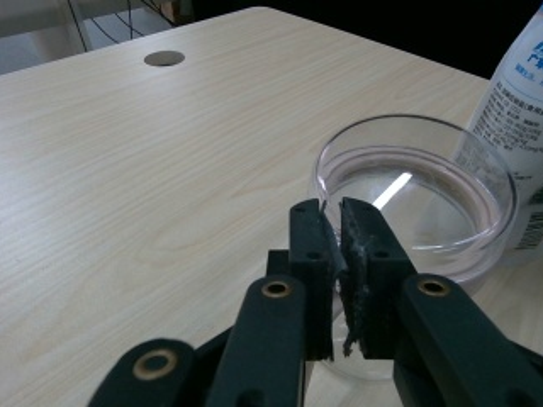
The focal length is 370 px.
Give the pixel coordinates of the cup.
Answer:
(419, 207)

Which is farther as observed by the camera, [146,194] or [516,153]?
[146,194]

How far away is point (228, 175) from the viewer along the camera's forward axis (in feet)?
1.005

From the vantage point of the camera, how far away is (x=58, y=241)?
0.850ft

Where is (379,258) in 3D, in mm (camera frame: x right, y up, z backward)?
(22, -11, -73)

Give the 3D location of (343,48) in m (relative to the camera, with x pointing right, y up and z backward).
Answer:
(0.101, 0.216, -0.505)

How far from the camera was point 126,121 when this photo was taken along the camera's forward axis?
1.208ft

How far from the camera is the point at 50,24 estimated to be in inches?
56.56

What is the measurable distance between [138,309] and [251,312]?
0.177 m

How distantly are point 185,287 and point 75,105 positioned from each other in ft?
0.862

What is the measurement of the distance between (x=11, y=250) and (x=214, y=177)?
14.4 cm

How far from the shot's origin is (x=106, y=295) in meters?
0.228

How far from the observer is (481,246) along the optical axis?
4.04 inches

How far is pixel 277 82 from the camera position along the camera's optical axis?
0.429 meters

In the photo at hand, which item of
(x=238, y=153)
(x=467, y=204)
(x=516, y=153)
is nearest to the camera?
(x=467, y=204)

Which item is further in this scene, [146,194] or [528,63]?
[146,194]

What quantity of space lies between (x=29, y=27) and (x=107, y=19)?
33.9 centimetres

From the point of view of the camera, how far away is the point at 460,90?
1.375 feet
